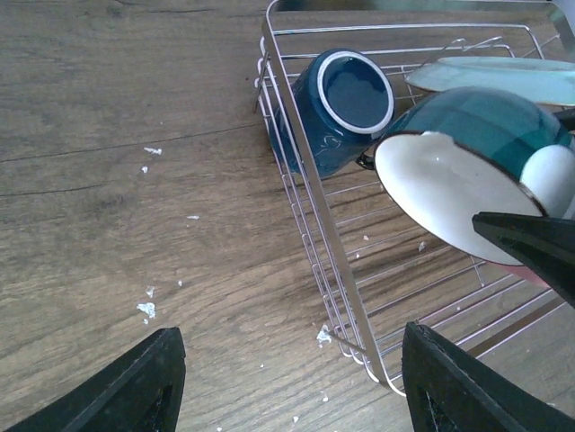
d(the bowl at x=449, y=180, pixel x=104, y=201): 10.5 inches
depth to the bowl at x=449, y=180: 7.9 inches
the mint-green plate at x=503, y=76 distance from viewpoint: 12.3 inches
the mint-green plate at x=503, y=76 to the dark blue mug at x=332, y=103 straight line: 6.7 inches
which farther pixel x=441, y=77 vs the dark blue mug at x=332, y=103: Pixel x=441, y=77
